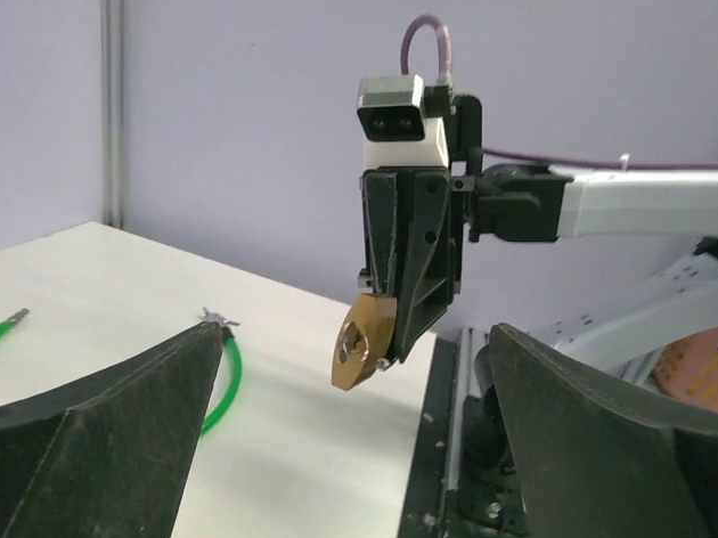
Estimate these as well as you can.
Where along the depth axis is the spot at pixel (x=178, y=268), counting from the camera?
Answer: 0.780 metres
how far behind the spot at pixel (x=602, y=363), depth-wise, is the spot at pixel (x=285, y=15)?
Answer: 0.279 metres
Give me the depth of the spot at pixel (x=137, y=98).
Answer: 0.820 metres
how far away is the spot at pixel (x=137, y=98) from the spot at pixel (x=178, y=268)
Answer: 0.329 metres
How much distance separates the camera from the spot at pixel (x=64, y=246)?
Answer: 0.762 metres
